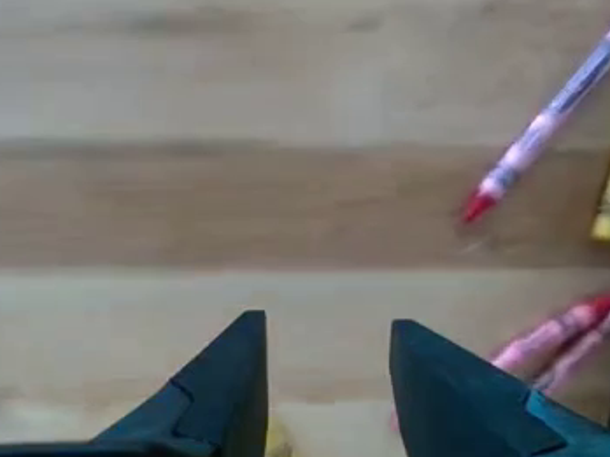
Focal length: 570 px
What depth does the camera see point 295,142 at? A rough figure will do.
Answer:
Maybe 18cm.
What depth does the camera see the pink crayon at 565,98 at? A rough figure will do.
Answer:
Maybe 19cm.
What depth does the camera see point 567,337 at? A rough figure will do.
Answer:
Maybe 21cm.
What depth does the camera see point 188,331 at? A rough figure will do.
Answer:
Maybe 20cm.
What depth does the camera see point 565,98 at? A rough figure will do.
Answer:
Maybe 19cm.
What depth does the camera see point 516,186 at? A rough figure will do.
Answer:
Maybe 19cm.
